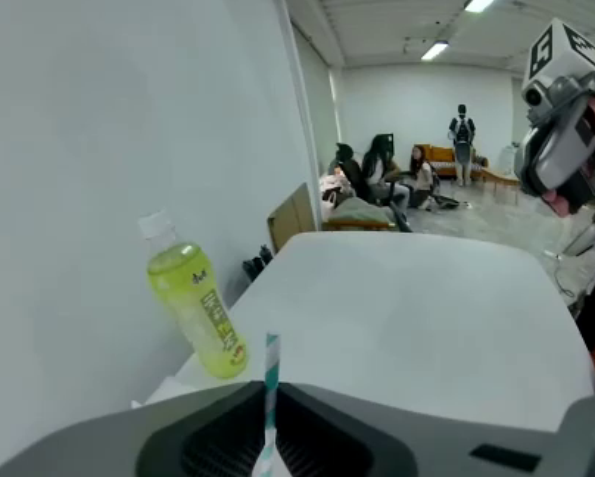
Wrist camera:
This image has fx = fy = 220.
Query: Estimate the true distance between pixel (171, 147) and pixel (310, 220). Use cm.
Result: About 104.3 cm apart.
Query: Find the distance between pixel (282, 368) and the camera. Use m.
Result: Depth: 0.257 m.
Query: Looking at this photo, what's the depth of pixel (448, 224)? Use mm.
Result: Around 2916 mm.
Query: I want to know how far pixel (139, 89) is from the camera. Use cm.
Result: It's about 34.6 cm away.
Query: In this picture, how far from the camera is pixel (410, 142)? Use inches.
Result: Close to 200.5 in.
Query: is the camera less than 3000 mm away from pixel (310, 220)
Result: Yes.
